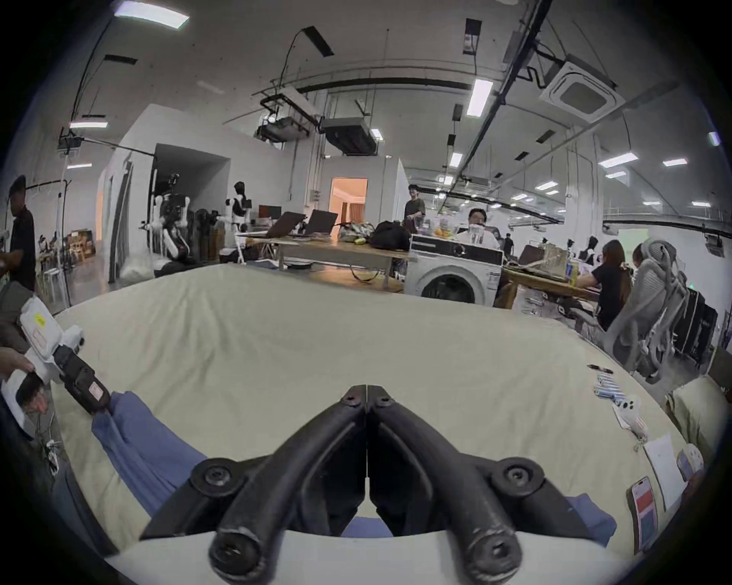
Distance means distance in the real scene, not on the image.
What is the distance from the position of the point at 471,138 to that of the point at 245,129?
7.383 meters

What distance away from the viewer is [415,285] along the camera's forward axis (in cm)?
128.7

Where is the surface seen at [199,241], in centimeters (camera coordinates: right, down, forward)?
(-353.7, -109.8, 363.6)

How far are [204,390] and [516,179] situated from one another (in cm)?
974.9

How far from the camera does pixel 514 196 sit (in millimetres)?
6739

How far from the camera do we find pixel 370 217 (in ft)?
19.511

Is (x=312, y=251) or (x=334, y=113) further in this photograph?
(x=334, y=113)

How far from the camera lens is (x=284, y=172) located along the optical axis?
5.336m

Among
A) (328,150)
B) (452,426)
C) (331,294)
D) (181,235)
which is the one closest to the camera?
(452,426)

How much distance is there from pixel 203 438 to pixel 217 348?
22.6 centimetres

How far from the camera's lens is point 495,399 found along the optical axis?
327mm

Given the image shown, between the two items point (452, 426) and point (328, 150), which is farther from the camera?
point (328, 150)

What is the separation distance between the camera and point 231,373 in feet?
1.049

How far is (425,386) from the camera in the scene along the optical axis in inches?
14.41

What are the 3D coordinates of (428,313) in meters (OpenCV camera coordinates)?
(0.231, 0.075, 0.773)

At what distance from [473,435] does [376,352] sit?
10.53 inches

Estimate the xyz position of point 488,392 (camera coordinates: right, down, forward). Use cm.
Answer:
(23.8, 19.2, 34.8)

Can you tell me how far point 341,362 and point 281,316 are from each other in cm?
26.3

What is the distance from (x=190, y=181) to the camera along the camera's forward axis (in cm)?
377.2

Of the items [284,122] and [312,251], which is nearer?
[312,251]

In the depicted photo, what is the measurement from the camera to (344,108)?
16.840 ft

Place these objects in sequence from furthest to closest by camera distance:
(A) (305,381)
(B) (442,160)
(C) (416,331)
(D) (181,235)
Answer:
(B) (442,160) → (D) (181,235) → (C) (416,331) → (A) (305,381)

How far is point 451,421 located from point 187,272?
1197mm
